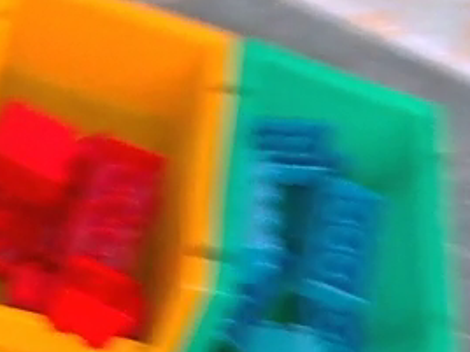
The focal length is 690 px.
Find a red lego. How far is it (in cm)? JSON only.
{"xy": [25, 154], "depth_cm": 31.2}
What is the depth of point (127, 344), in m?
0.304
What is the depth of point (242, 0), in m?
0.477
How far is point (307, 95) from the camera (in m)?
0.369
